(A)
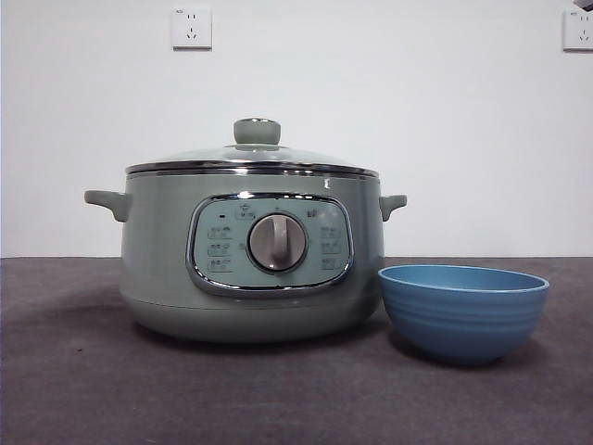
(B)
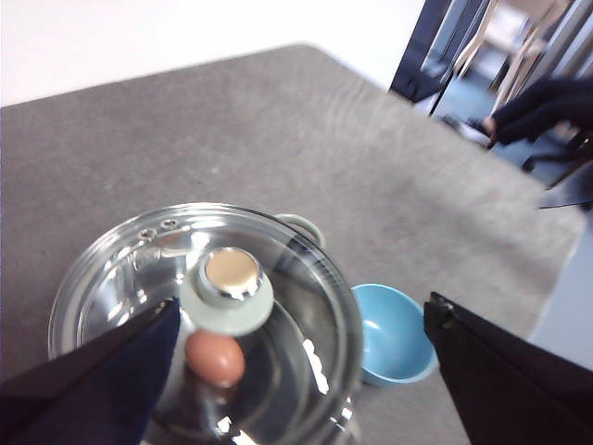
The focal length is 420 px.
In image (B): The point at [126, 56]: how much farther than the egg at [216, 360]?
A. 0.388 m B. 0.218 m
A

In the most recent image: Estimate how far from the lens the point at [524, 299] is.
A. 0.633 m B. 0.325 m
A

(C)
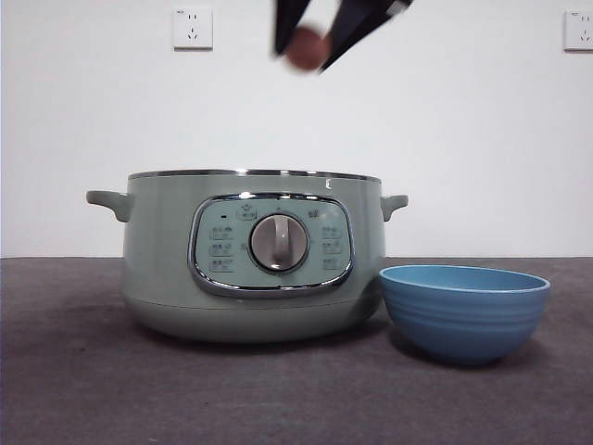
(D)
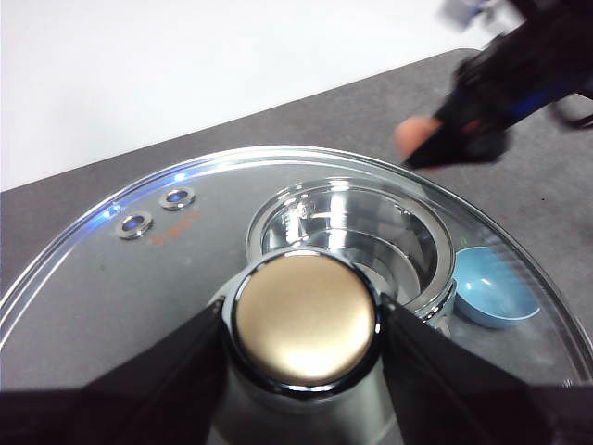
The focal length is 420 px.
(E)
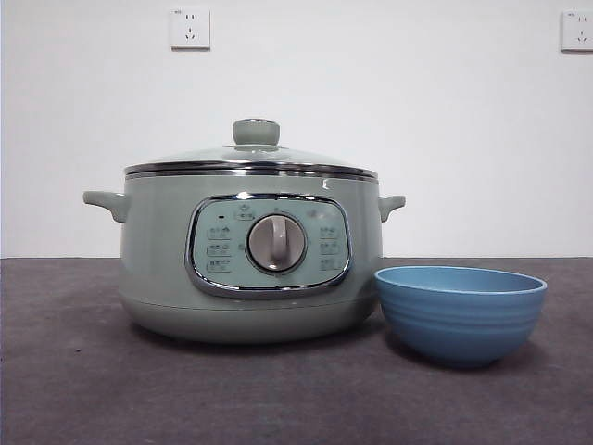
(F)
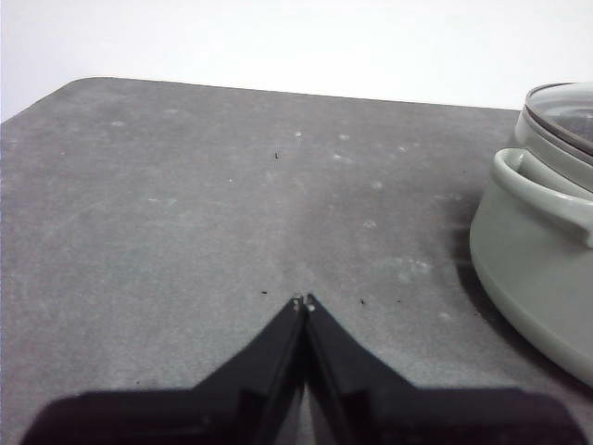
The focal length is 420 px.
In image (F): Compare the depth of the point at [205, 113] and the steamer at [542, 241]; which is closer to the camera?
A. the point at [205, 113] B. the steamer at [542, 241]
B

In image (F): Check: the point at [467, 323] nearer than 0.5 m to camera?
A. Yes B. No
A

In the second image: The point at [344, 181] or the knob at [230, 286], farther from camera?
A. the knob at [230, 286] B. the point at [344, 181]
B

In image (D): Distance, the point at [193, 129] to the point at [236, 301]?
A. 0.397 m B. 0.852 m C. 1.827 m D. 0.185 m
B

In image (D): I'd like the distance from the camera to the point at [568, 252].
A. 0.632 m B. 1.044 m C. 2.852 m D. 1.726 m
A

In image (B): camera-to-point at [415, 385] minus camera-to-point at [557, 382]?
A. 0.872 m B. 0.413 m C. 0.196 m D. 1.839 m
B

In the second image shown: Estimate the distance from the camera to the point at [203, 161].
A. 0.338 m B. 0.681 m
B

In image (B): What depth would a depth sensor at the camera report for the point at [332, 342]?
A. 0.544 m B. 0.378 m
B

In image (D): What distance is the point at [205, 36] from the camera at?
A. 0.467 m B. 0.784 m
B

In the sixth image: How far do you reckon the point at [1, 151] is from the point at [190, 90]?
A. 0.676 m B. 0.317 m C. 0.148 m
B

